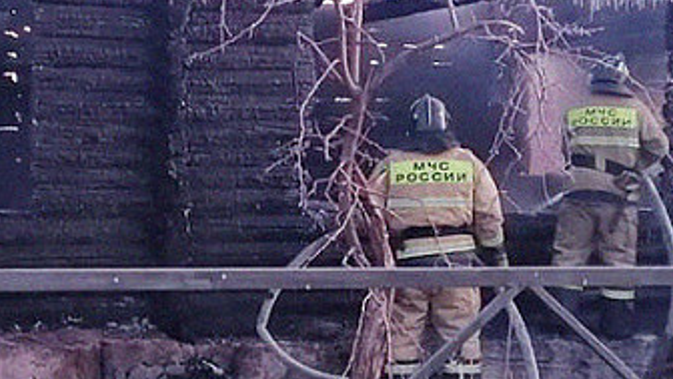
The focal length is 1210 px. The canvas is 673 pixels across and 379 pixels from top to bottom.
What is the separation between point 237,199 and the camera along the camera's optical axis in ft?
25.9

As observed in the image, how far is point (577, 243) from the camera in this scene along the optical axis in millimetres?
8564

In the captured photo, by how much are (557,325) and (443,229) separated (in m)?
1.82

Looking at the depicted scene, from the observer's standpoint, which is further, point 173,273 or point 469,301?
point 469,301

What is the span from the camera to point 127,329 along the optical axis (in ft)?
25.0

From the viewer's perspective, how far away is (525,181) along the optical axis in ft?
46.7

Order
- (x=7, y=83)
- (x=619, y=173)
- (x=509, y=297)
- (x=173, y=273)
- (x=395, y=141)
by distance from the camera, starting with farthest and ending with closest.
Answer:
1. (x=395, y=141)
2. (x=7, y=83)
3. (x=619, y=173)
4. (x=509, y=297)
5. (x=173, y=273)

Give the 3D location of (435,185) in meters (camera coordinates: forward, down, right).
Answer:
(7.26, -0.02, 0.57)

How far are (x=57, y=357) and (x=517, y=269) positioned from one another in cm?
474

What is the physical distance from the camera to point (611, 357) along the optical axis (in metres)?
2.96

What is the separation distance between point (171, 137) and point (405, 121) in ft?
17.6

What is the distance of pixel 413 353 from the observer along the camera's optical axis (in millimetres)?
7342

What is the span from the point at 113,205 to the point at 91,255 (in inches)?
14.0

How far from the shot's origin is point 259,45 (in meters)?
7.97

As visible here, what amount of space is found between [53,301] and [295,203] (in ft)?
5.70

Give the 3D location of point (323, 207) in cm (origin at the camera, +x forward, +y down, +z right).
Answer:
(819, 12, -9)

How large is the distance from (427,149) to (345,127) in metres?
1.94

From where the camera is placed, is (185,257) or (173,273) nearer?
(173,273)

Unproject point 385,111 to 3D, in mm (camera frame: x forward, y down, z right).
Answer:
(12999, -827, 503)

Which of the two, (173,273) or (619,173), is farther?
(619,173)

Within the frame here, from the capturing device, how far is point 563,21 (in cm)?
1220

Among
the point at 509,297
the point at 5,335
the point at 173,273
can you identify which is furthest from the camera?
the point at 5,335

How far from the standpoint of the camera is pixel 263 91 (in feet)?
26.1
